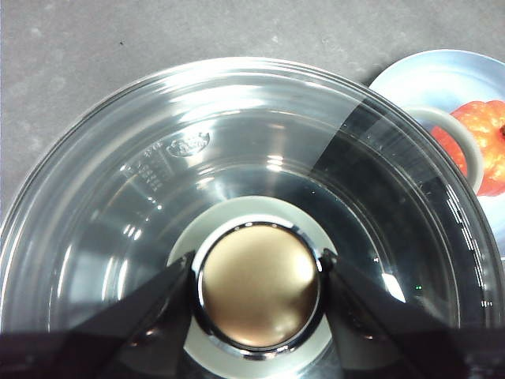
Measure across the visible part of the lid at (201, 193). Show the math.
True size: about 20.8 cm
Edge pixels: (19, 196), (470, 190)
Size in the image = sqrt((470 - 19)^2 + (196 - 190)^2) = 451 px
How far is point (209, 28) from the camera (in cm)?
38.3
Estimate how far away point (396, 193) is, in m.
0.195
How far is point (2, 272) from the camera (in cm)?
14.4
